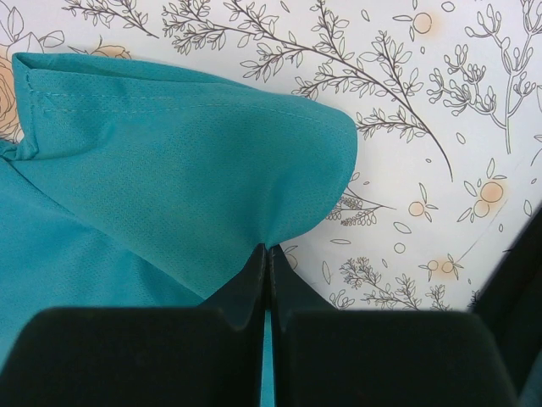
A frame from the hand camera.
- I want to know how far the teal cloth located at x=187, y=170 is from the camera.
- approximately 15.2 cm
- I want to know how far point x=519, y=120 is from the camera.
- approximately 16.9 cm
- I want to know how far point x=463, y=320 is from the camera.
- approximately 3.3 cm
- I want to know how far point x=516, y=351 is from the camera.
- approximately 16.9 cm
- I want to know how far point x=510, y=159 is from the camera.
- approximately 17.3 cm
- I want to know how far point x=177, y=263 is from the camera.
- approximately 16.1 cm
